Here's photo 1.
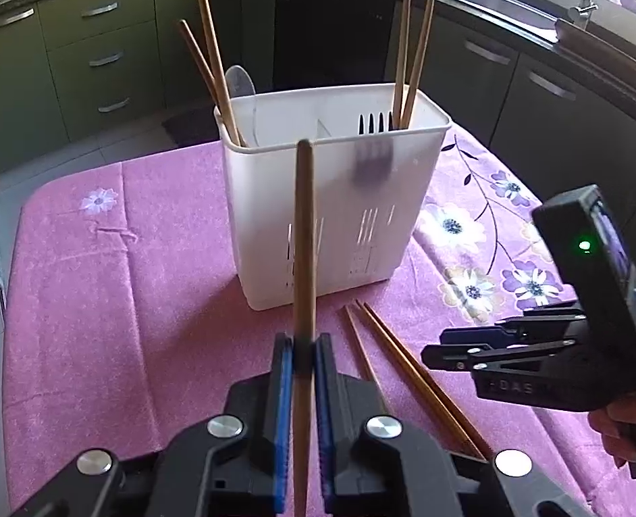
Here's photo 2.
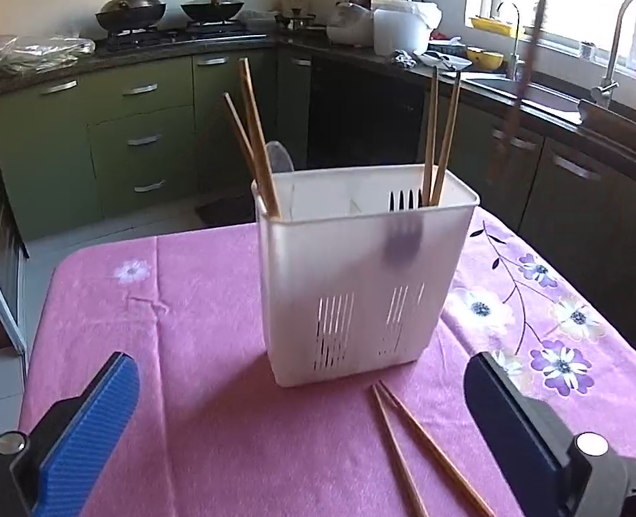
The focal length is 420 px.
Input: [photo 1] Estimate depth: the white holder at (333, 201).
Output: about 260mm
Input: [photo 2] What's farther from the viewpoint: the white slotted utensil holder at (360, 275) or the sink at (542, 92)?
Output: the sink
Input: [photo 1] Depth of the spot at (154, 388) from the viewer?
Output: about 276mm
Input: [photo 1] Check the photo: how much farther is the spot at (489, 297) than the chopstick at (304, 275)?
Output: about 238mm
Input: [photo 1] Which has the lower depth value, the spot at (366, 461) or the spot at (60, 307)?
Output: the spot at (366, 461)
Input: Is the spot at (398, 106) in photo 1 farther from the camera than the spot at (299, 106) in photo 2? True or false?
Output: false
